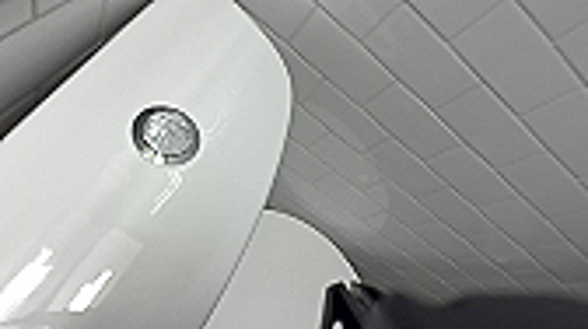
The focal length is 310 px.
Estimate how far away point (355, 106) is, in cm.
49.8
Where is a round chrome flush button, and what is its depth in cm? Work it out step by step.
Position in the image: (166, 134)
Opposite edges: (134, 134), (197, 134)
Size in the image = 197 - 134 = 63 px
Physical size: about 5.2 cm
Depth = focal length * physical size / size in the image = 310 * 5.2 / 63 = 25.6 cm
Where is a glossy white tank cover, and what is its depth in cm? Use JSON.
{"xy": [124, 232], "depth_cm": 23.3}
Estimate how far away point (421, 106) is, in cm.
46.0
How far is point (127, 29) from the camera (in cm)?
29.4
